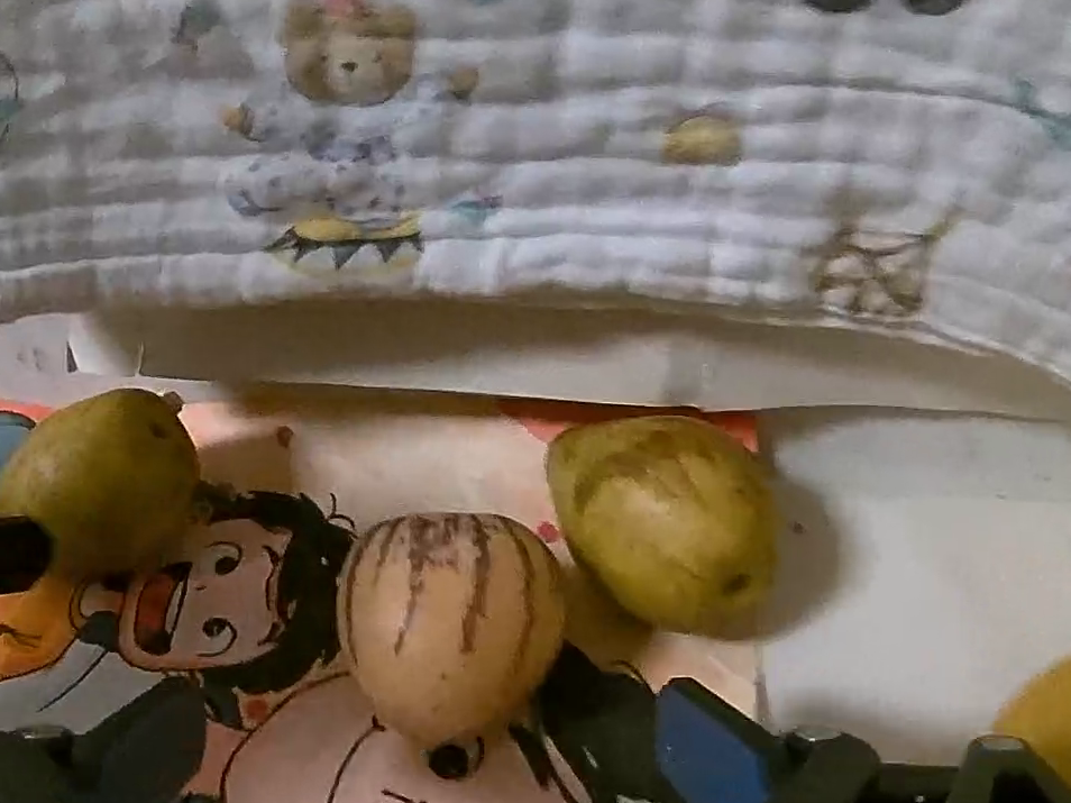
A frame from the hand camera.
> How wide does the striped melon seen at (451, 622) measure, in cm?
5.0 centimetres
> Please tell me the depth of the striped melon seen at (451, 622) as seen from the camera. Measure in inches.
6.8 inches
